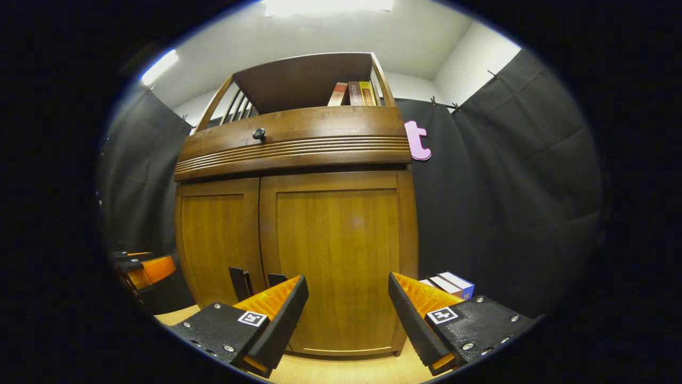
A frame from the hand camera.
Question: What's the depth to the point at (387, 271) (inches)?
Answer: 10 in.

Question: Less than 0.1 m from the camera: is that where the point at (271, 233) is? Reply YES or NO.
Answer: NO.

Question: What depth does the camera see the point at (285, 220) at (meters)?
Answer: 0.28 m.

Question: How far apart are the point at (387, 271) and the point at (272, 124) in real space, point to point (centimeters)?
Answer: 39 cm.

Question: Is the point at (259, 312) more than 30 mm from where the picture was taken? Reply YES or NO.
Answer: YES.

